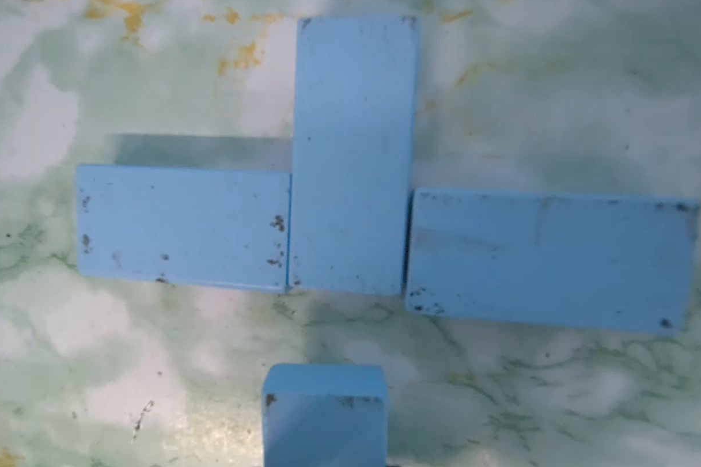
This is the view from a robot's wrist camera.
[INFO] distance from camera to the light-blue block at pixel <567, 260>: 8.9 centimetres
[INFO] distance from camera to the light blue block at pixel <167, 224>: 10.4 centimetres
